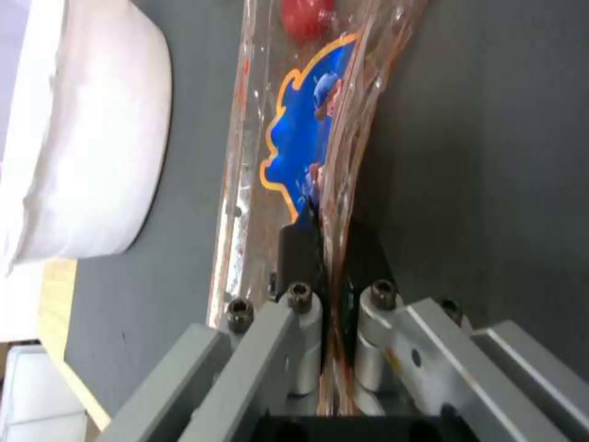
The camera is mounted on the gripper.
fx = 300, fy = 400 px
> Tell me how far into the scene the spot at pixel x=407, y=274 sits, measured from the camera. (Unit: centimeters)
13.1 centimeters
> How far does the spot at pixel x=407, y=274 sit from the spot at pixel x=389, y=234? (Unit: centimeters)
1.5 centimeters
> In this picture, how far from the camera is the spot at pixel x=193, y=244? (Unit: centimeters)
24.1 centimeters
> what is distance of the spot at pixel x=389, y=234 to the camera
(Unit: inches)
5.4 inches
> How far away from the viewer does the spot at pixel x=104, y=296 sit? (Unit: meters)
0.347 meters
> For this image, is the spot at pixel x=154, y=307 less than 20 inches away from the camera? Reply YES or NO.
YES
